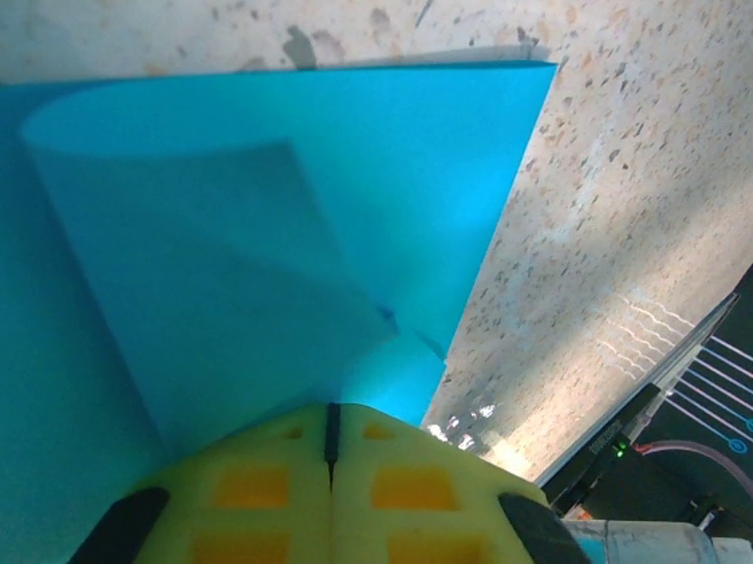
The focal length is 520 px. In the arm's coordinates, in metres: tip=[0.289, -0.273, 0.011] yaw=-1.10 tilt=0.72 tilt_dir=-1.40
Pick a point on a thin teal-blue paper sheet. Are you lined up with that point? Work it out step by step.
Thin teal-blue paper sheet: pixel (231, 249)
Where the gripper would land if lowered vertically: (322, 423)
Error right in the picture: about -0.013 m
Error up in the picture: about 0.048 m
Picture right, in the arm's axes = (cos(yaw), sin(yaw)) = (cos(-1.10), sin(-1.10)) = (0.454, -0.891)
Picture up, in the arm's axes = (-sin(yaw), cos(yaw)) = (0.891, 0.454)
Move = error right * picture right + error up * picture up = -0.013 * (0.454, -0.891) + 0.048 * (0.891, 0.454) = (0.037, 0.033) m
Goal = tip + move = (0.289, -0.273) + (0.037, 0.033) = (0.326, -0.240) m
Distance to move = sqrt(0.037^2 + 0.033^2) = 0.050 m
Lined up (within 0.02 m)? 0.050 >= 0.02, so no
